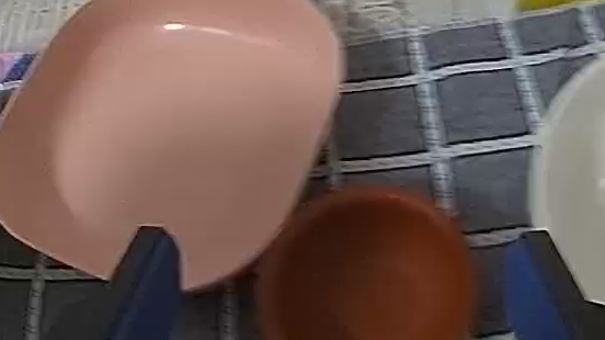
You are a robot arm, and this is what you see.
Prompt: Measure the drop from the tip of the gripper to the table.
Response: 4.3 inches

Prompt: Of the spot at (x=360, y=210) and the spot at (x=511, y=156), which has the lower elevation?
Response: The spot at (x=511, y=156)

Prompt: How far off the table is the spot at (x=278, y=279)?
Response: 0.9 inches

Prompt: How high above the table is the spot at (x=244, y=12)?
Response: 0.9 inches

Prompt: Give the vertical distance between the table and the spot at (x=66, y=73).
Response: 0.7 inches

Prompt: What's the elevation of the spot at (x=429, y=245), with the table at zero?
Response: 0.8 inches

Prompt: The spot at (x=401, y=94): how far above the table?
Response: 0.0 inches

